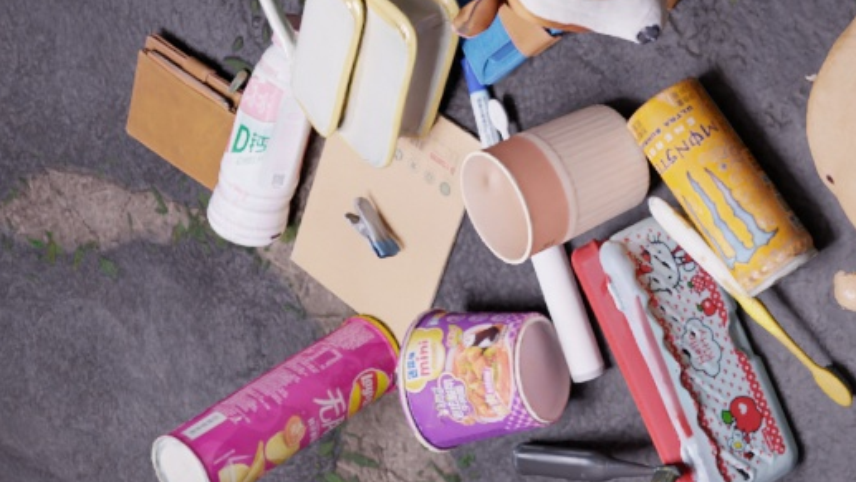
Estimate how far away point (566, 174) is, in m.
1.024
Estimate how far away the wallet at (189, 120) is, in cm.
133.6
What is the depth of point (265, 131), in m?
1.225
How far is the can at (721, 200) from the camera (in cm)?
101.4
